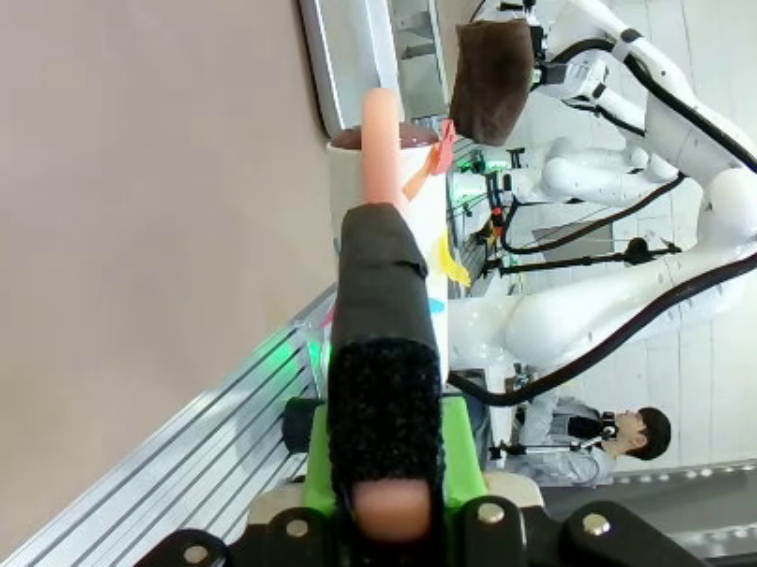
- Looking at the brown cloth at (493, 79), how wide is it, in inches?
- 3.7 in
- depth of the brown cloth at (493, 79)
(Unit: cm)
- 80.6 cm
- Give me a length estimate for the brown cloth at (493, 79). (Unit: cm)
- 15.4 cm
